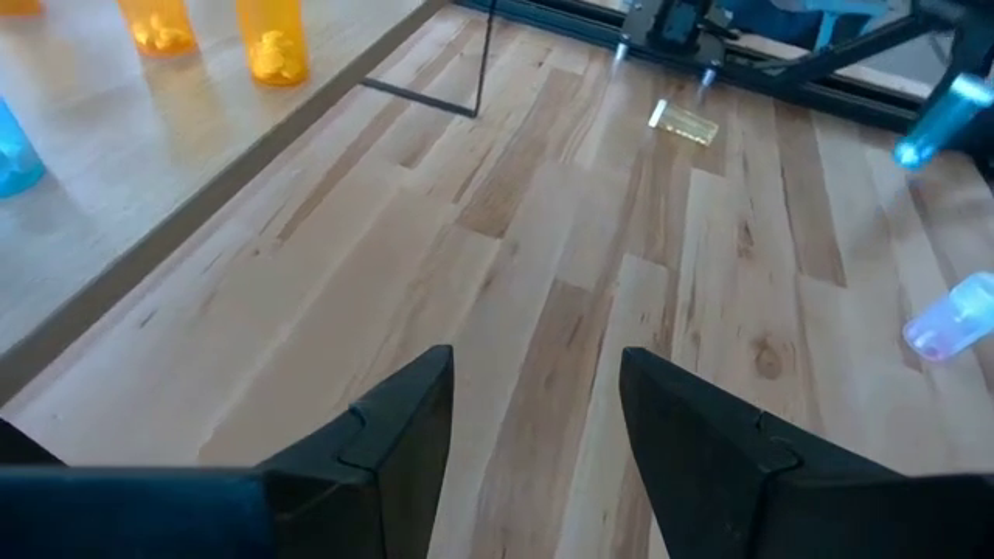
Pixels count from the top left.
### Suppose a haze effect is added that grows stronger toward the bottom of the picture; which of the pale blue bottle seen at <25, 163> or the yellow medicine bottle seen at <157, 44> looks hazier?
the pale blue bottle

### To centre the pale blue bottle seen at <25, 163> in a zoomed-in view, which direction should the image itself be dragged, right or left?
right

